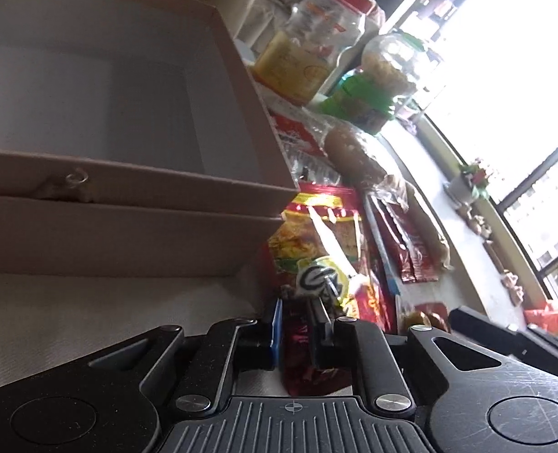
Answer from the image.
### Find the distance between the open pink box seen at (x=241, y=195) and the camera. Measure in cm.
Roughly 11.9 centimetres.

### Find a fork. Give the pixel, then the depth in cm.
Fork not visible.

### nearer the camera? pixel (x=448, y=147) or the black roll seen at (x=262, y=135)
No black roll in this image.

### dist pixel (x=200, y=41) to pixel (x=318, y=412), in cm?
Roughly 26.2 centimetres.

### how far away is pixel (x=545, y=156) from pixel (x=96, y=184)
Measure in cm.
Roughly 296.6 centimetres.

